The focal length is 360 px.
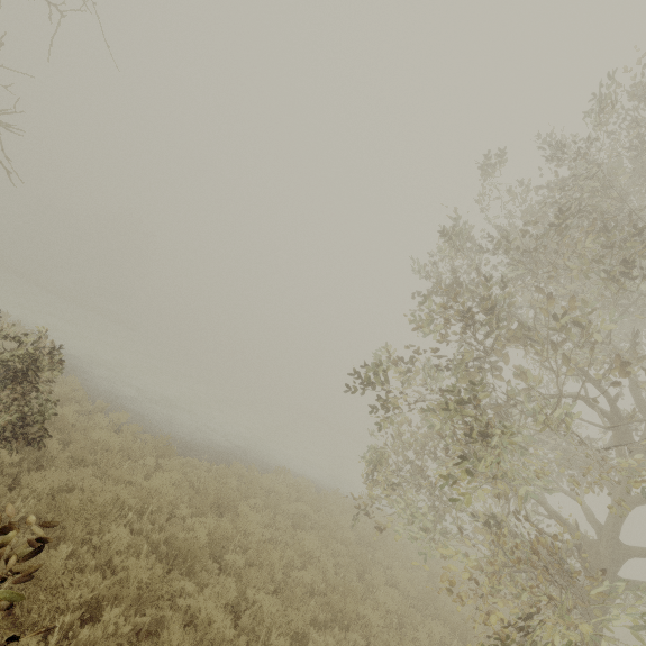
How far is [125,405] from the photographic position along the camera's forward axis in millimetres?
14720

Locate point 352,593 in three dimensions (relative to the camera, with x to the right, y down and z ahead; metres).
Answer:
(0.61, 5.56, 7.28)

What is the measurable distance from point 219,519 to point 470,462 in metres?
6.21

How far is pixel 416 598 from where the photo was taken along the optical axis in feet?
31.5

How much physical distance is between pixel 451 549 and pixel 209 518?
4903 millimetres

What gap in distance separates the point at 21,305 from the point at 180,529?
1168 inches

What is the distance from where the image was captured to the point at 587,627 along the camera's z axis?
12.0 feet

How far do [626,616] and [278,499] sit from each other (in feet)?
31.9

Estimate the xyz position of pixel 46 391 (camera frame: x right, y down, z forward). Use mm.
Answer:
(-5275, 1319, 6915)

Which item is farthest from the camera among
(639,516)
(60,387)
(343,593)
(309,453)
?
(639,516)

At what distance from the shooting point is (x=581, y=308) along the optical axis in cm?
550

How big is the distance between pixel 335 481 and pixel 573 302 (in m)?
18.0

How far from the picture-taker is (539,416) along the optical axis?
17.6 ft

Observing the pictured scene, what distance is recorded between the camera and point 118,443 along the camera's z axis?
29.2 feet

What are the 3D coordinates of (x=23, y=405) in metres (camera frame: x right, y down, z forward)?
(-5.68, 1.56, 6.87)

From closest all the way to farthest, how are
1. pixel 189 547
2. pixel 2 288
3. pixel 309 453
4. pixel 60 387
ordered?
pixel 189 547 → pixel 60 387 → pixel 309 453 → pixel 2 288

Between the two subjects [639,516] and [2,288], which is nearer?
[2,288]

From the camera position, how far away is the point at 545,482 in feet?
17.8

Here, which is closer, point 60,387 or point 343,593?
point 343,593

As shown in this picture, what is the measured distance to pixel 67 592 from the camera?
4.38m

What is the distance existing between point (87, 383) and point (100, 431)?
741cm

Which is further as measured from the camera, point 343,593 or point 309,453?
point 309,453
